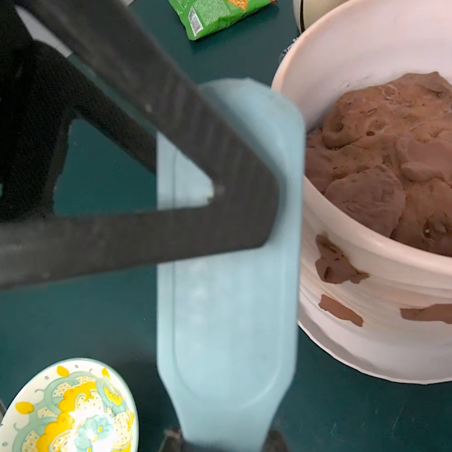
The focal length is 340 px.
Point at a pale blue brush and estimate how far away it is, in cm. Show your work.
Pixel: (227, 297)
Endpoints: (157, 320), (296, 325)
Apparent span = √((296 − 157)² + (325 − 320)²) = 139 px
Physical span ≈ 3.1 cm
Depth = focal length × physical span / apparent span = 340 × 3.1 / 139 = 7.6 cm
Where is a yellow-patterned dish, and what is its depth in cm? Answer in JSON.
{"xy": [65, 444], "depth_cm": 29.9}
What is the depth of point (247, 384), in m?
0.07
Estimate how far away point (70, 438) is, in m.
0.30
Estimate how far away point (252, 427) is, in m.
0.07
